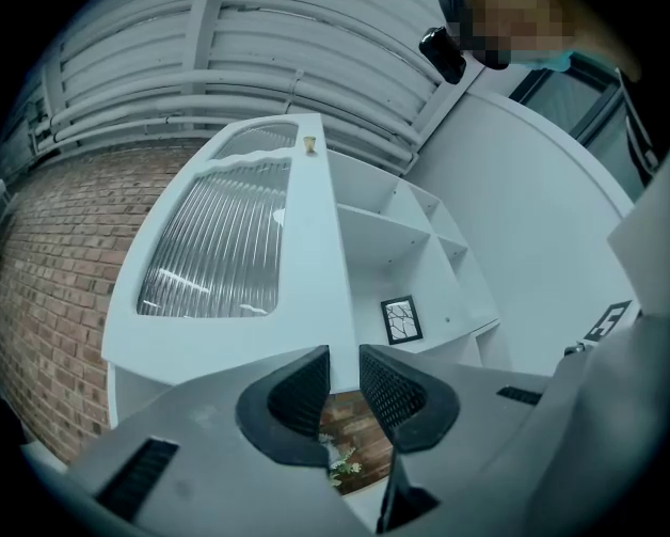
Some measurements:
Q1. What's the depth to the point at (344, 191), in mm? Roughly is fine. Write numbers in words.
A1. Six hundred forty-five millimetres.

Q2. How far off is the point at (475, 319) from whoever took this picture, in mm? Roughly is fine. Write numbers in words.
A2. Five hundred twelve millimetres.

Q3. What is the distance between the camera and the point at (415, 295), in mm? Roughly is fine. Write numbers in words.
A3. Five hundred seventeen millimetres.

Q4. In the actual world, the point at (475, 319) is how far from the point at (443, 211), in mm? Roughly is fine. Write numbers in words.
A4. Five hundred forty-five millimetres.

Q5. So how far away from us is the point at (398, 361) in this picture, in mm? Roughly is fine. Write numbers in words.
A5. Seventy-eight millimetres.

